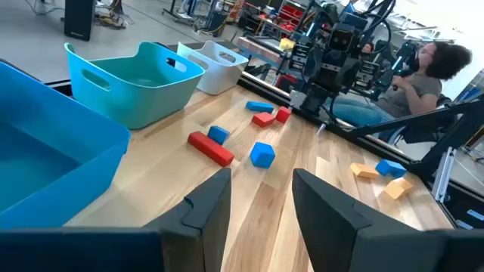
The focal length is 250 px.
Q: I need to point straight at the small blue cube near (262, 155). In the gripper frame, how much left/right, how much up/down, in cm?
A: Right 2.0 cm; down 10.6 cm
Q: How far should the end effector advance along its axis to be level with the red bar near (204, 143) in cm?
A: 25.5 cm
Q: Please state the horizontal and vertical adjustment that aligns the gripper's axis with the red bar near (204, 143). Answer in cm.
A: Left 7.1 cm; down 8.1 cm
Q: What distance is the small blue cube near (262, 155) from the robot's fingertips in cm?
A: 29.0 cm
